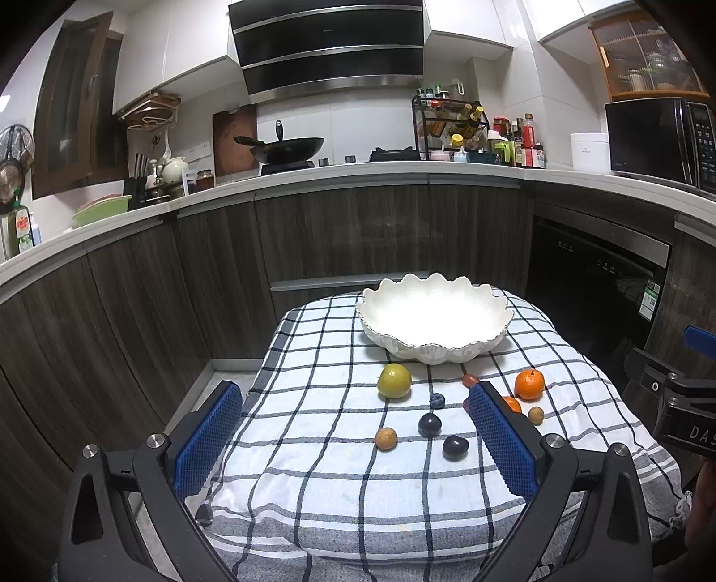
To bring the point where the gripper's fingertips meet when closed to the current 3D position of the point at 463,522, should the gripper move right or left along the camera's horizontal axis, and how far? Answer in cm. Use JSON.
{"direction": "right", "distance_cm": 10.4}

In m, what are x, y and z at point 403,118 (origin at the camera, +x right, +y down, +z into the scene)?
(0.253, -0.963, 1.167)

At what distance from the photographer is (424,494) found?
22.4 cm

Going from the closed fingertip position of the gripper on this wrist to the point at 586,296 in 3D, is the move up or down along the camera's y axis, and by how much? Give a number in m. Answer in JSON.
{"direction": "up", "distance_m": 0.060}

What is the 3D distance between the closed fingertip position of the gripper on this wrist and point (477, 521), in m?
0.213

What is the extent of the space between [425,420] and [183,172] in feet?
4.987

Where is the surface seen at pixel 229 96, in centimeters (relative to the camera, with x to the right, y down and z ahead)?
(-68.6, -114.5, 106.8)

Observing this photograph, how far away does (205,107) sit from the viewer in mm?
1082

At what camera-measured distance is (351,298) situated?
0.678 metres

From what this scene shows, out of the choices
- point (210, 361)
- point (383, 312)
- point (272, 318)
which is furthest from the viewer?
point (210, 361)

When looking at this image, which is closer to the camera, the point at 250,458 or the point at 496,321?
the point at 250,458

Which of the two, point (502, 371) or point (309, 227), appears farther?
point (309, 227)

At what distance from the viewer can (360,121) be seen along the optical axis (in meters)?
1.183

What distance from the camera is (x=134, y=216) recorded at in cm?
64.3

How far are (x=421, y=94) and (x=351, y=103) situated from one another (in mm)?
359

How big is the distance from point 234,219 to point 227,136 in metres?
0.737

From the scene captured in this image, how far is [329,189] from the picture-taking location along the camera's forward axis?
2.745 feet

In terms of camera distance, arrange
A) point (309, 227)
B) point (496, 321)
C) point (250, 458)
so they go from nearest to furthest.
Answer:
point (250, 458) < point (496, 321) < point (309, 227)

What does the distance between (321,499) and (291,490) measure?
35 millimetres

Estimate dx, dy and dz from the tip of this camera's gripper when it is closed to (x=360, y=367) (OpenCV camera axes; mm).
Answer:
(11, 66, 305)

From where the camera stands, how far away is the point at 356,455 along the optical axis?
28.2 cm

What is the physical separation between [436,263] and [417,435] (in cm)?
74.3

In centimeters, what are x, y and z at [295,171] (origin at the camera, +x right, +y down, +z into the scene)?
(-18.7, -42.3, 78.3)

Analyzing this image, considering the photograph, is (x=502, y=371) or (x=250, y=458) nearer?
(x=250, y=458)

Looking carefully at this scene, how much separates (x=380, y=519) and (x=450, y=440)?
11.5cm

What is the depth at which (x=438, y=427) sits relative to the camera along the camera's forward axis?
29.1cm

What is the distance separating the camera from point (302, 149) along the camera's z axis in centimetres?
97.1
